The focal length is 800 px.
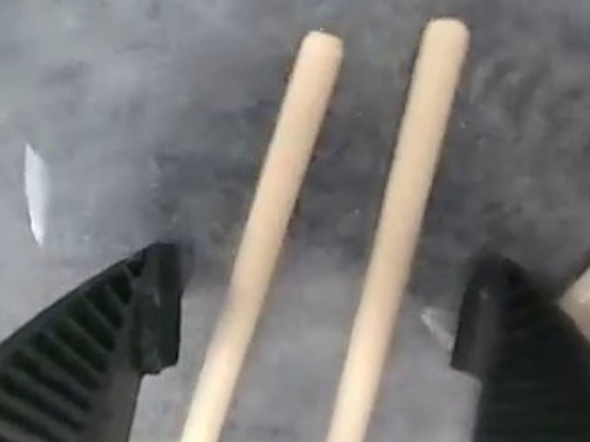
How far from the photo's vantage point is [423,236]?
113 mm

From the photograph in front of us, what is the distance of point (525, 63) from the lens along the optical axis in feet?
0.34

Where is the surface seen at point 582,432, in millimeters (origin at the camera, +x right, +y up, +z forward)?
(31, -22, 91)

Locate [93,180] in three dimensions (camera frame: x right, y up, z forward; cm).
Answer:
(-2.7, 0.5, 10.7)

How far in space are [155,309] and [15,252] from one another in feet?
0.07

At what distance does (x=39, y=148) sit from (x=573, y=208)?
0.07 metres

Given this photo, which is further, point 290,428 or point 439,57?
point 290,428

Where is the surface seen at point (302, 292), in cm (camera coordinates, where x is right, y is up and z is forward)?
(0.1, -1.0, 11.5)

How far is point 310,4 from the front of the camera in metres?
0.10

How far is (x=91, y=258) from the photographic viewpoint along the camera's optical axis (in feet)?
0.36

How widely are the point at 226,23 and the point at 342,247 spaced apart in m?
0.04

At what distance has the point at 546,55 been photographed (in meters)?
0.10

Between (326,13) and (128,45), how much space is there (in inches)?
1.00

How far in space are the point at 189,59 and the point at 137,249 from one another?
0.092 ft

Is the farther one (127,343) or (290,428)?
(290,428)

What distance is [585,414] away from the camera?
0.09 m

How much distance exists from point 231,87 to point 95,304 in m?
0.03

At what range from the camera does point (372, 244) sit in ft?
0.37

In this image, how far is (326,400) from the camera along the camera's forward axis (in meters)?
0.12

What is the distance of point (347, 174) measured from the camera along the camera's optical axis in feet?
0.36
